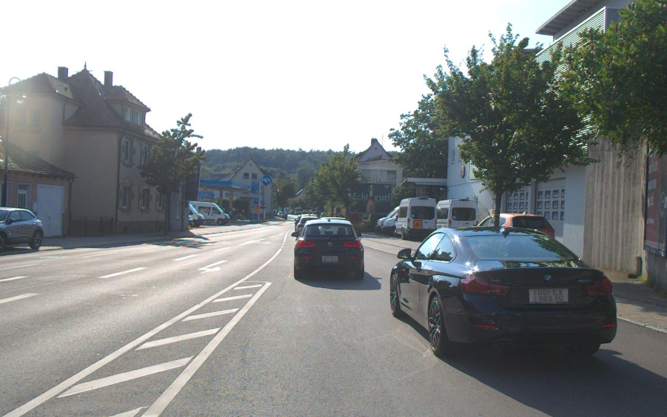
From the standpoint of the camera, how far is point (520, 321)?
19.3 feet

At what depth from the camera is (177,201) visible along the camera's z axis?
51665 mm

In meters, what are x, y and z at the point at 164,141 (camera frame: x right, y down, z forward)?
(-11.45, -4.30, 42.75)

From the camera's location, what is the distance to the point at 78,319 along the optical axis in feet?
29.8

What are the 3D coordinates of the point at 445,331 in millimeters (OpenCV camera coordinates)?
(1240, 1299, 6953)

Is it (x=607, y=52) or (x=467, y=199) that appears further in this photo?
(x=467, y=199)

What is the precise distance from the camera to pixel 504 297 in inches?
237

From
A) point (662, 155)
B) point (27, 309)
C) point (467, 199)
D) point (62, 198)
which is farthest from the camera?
point (467, 199)

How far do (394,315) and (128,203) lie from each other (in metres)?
35.6

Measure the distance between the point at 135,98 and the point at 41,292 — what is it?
36151 mm

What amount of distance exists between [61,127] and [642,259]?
3466cm

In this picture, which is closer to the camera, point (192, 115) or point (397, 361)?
point (397, 361)

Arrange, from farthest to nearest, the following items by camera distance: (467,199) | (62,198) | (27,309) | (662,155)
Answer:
(467,199)
(62,198)
(662,155)
(27,309)

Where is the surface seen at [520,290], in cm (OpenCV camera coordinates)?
(176, 74, 593)

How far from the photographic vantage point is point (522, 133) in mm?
21168

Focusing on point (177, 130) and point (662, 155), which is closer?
point (662, 155)

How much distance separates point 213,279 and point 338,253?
10.1 ft

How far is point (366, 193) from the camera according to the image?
187 feet

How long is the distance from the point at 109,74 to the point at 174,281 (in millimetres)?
35516

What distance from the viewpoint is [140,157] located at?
43.7 meters

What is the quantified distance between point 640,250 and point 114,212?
31746 millimetres

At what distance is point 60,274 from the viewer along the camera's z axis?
1581 centimetres

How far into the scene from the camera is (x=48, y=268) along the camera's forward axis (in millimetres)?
17279
